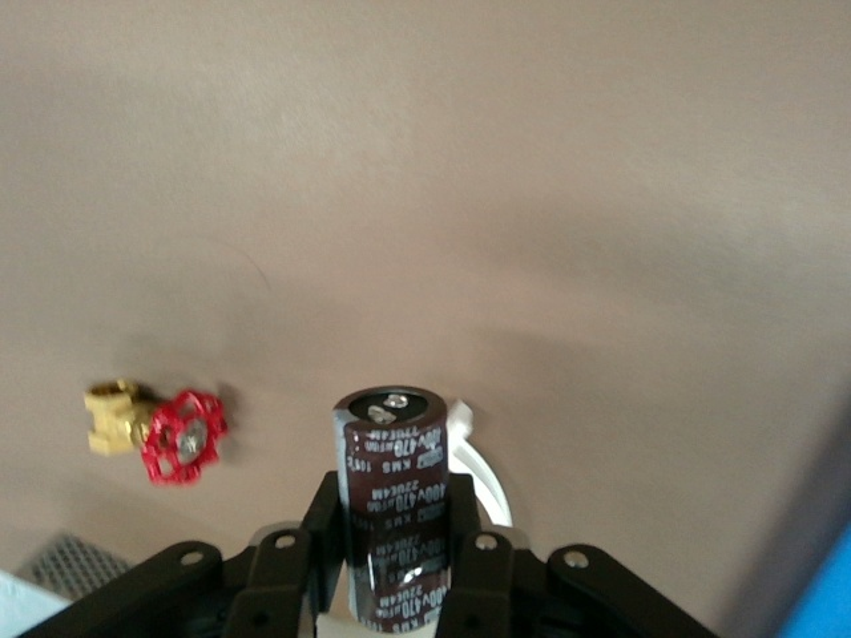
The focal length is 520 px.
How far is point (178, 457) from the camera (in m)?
0.259
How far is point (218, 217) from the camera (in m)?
0.261
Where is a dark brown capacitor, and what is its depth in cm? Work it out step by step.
Pixel: (391, 428)
Opposite edges: (344, 511), (445, 507)
Size in the image = sqrt((445 - 344)^2 + (511 - 507)^2) = 101 px
Physical size ≈ 2.6 cm
Distance from the camera = focal length * physical size / size in the image = 520 * 2.6 / 101 = 13.4 cm
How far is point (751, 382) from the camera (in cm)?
26.6
